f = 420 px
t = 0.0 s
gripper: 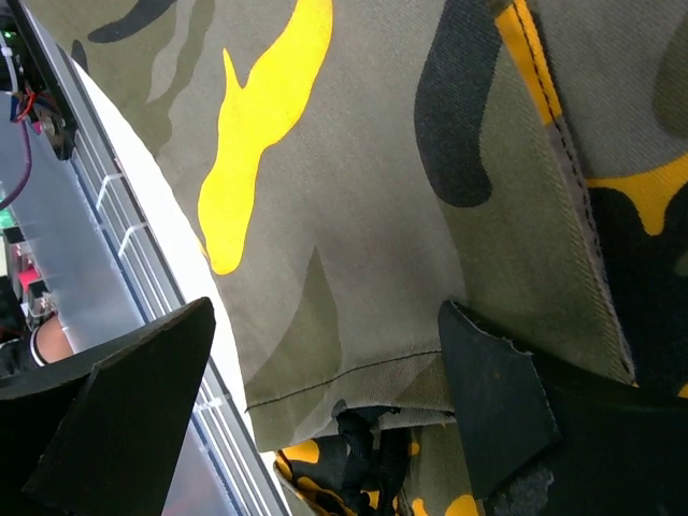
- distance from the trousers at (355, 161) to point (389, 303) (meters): 0.052
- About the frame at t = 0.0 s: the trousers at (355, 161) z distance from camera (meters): 0.145
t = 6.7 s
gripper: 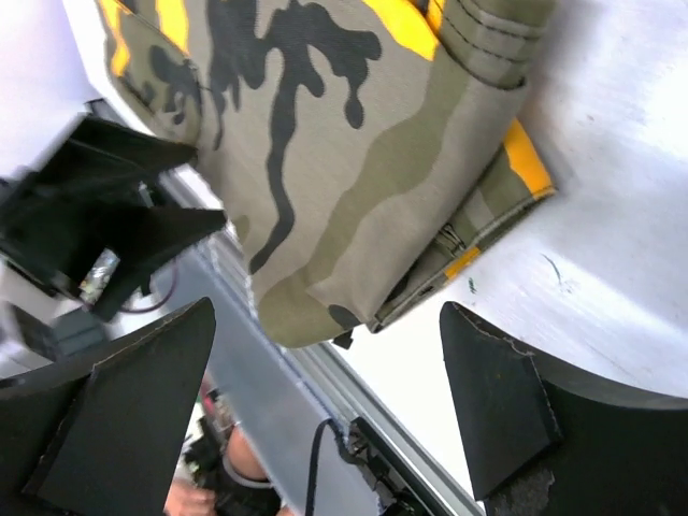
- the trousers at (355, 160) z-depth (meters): 0.191
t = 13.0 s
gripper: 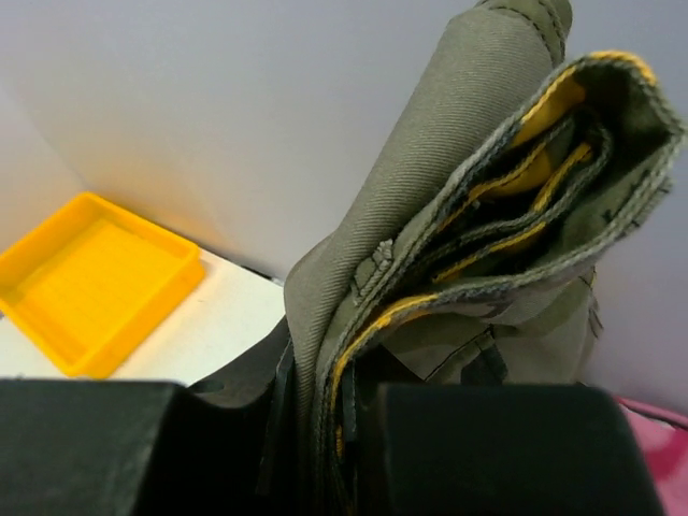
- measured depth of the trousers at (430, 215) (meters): 0.086
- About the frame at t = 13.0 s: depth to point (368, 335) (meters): 0.085
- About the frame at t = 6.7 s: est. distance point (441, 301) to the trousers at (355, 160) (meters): 0.090
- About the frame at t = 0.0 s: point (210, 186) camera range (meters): 0.216
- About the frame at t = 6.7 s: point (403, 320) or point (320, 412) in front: point (403, 320)
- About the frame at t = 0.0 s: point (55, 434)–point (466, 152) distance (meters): 0.109
